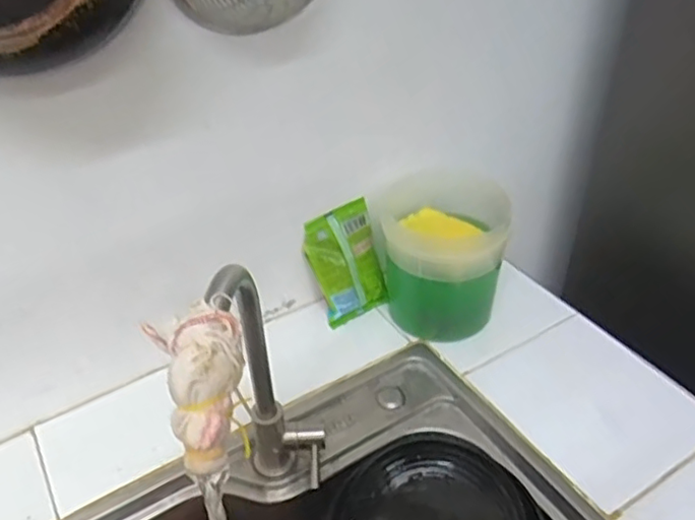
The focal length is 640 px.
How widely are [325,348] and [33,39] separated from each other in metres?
0.479

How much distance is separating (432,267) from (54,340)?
390 mm

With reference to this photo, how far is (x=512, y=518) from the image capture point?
54.7cm

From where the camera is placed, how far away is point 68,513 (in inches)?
23.57

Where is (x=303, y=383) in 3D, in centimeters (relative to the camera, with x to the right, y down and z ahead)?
(-5.4, 15.0, 78.0)

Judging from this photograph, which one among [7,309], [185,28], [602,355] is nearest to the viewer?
[185,28]

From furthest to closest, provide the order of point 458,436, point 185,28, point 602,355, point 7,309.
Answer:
point 602,355
point 458,436
point 7,309
point 185,28

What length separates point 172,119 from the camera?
1.952ft

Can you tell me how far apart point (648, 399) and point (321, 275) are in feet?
1.268

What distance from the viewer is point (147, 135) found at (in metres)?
0.594

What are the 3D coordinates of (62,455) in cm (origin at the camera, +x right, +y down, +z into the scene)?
(-28.7, 19.7, 64.9)

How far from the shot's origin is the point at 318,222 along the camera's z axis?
0.743 m

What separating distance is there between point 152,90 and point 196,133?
60mm

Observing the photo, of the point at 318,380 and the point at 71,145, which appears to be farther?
the point at 318,380

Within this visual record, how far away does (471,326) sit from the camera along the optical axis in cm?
75.4

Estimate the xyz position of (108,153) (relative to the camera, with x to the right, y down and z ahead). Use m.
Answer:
(-0.218, -0.097, 0.586)

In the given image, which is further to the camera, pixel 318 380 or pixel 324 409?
pixel 318 380

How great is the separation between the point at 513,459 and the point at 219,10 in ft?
1.619

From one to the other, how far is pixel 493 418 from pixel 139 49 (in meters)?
0.486

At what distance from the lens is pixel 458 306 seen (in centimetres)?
73.7

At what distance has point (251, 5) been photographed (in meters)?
0.525

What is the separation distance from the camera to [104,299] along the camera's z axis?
0.650 meters
